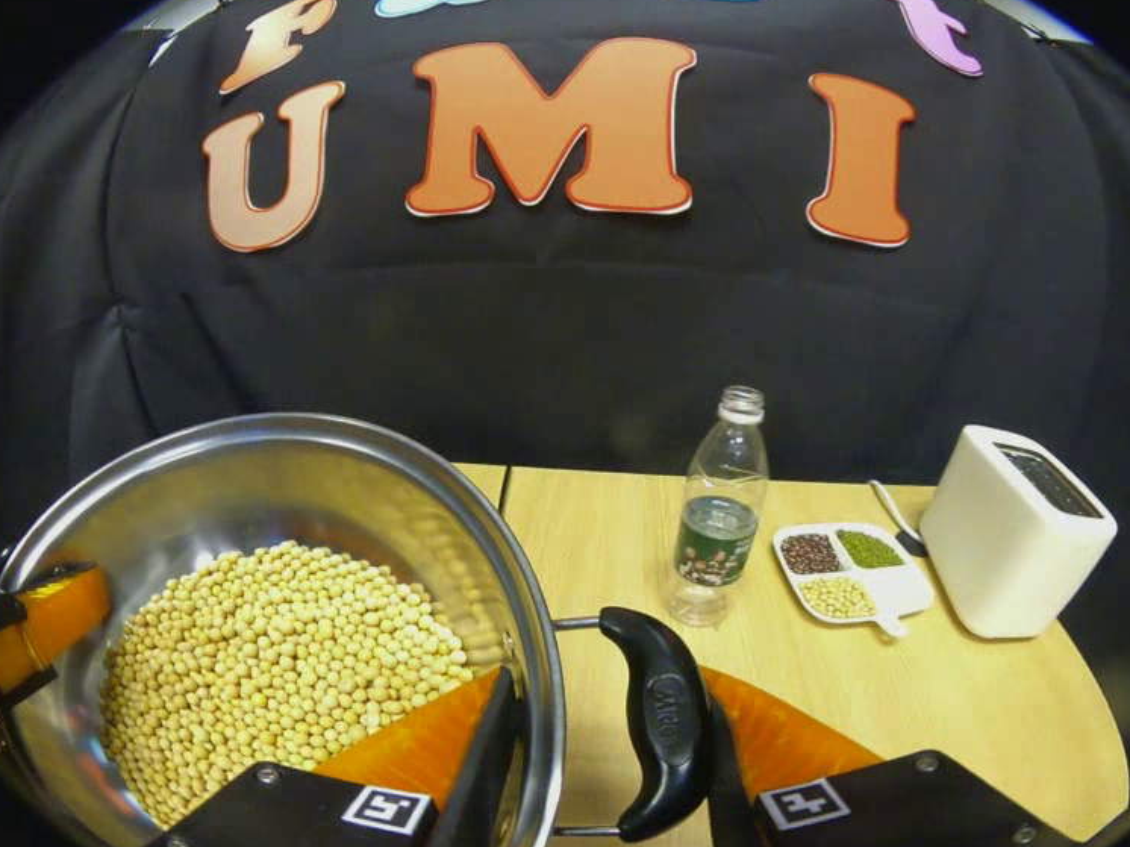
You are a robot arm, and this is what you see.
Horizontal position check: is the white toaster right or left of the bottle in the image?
right
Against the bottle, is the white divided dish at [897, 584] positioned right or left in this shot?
right
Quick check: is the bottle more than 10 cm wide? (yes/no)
no
